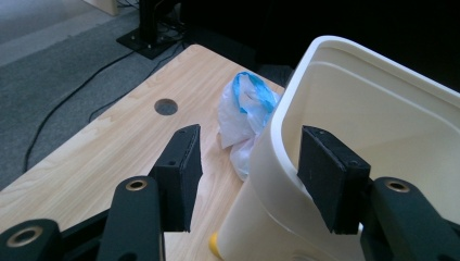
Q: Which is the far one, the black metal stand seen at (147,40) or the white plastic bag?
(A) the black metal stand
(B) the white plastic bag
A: A
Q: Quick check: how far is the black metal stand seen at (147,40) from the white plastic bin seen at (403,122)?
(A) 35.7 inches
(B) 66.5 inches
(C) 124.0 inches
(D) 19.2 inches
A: B
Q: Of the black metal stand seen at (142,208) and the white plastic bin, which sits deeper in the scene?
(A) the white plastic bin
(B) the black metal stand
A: A
